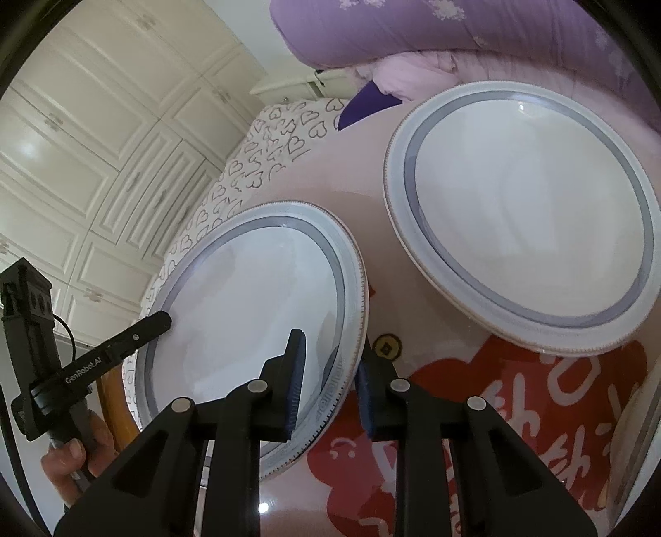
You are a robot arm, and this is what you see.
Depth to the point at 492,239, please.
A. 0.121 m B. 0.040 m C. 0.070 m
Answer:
A
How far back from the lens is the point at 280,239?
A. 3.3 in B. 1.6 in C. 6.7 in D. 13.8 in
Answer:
C
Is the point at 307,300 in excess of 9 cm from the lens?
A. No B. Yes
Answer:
B
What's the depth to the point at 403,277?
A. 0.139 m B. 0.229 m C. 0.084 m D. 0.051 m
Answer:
A
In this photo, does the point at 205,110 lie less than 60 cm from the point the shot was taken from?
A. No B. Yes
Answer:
A
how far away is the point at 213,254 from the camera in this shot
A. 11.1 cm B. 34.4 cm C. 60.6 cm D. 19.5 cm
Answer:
D
